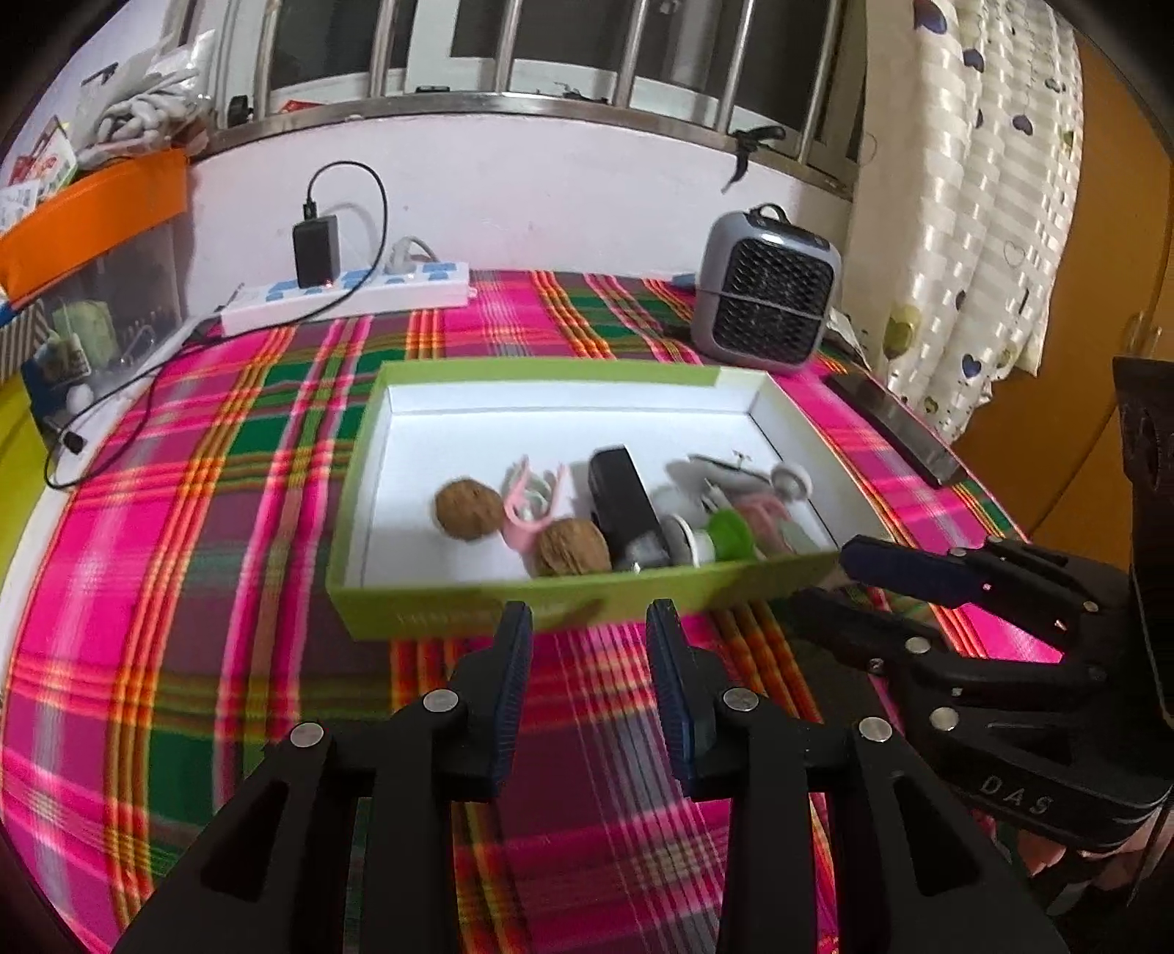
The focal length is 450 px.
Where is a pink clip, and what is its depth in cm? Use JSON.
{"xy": [532, 498], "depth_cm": 20.2}
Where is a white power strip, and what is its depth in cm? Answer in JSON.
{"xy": [438, 282], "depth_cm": 36.3}
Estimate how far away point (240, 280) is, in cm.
37.3
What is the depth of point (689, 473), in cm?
24.7
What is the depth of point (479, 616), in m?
0.149
